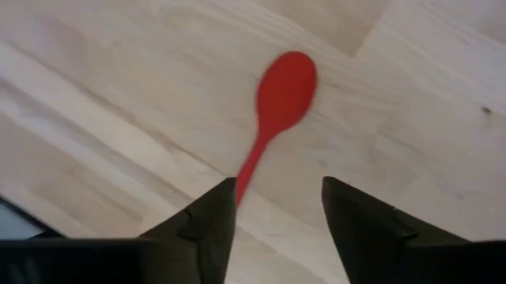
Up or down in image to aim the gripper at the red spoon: up
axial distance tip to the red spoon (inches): 4.0
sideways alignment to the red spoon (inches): right 0.6
